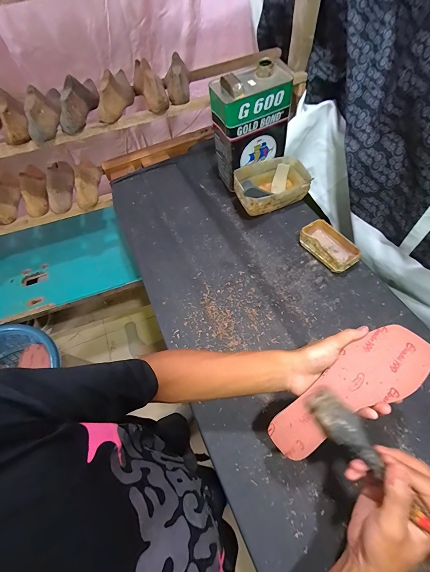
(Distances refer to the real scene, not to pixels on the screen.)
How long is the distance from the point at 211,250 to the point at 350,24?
0.570 m

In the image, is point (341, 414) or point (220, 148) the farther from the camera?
point (220, 148)

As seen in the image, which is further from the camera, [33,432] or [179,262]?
[179,262]

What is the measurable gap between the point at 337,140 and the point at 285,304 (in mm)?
584

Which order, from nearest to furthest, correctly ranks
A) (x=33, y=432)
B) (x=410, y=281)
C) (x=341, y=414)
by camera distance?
(x=33, y=432), (x=341, y=414), (x=410, y=281)

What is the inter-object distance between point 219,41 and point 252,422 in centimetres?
128.8

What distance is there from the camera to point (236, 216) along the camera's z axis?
76.3 cm

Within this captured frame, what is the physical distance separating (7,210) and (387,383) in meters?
0.992

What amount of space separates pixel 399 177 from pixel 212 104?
0.477 metres

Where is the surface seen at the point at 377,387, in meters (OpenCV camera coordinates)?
(0.203, 0.128, 0.341)

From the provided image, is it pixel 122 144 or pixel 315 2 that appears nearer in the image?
pixel 315 2

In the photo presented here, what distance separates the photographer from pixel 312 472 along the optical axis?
0.418 m

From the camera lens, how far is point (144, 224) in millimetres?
715

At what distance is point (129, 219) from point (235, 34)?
2.899 ft

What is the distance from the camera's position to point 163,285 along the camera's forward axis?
622 mm

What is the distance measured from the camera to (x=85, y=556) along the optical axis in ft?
0.628

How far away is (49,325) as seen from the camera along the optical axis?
4.309ft

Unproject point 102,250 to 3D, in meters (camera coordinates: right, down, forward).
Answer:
(-0.433, -0.138, 1.046)

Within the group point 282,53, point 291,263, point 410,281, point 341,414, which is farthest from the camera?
point 282,53

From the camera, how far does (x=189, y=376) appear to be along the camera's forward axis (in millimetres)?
377

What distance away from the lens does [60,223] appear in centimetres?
109.4

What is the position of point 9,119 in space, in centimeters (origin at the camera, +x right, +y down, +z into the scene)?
(-48.6, -39.4, 63.8)

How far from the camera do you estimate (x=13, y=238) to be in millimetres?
1069
